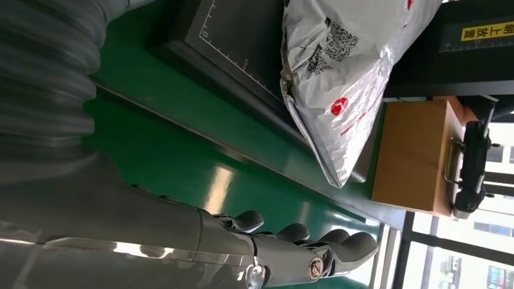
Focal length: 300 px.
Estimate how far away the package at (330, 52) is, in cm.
31.0
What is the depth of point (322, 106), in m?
0.285
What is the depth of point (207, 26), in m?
0.235
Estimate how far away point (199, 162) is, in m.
0.326
